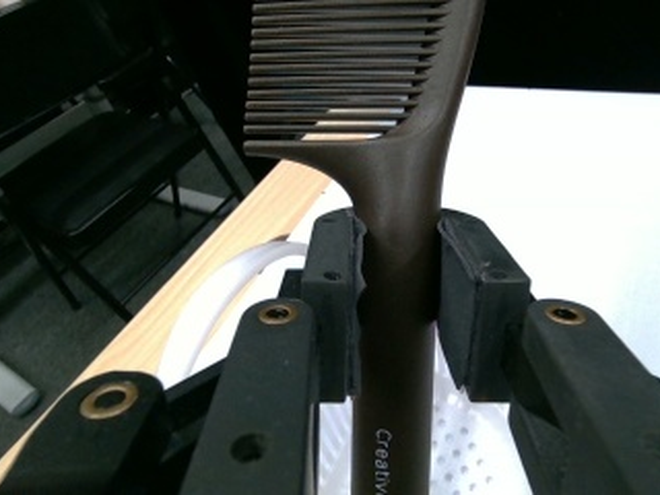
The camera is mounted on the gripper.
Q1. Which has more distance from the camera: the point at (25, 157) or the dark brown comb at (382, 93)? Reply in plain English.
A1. Farther: the point at (25, 157)

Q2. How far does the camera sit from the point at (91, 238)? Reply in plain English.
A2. It's about 97.0 cm away.

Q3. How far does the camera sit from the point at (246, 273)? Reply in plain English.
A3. Approximately 13.2 cm.

